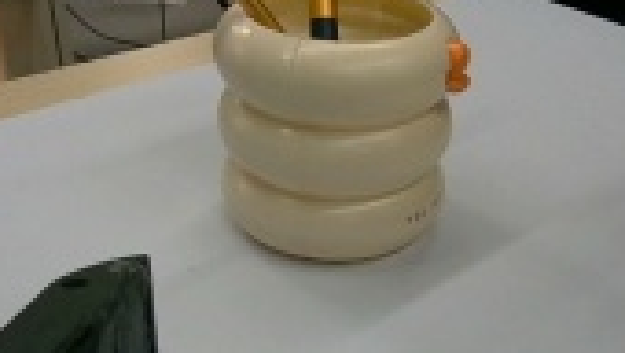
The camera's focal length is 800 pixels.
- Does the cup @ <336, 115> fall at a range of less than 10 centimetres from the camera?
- No
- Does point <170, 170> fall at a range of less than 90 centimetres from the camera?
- Yes
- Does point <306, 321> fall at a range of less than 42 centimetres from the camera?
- Yes
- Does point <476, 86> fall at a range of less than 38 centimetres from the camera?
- No
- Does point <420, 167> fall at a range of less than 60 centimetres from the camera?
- Yes
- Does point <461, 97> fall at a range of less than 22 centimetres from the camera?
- No
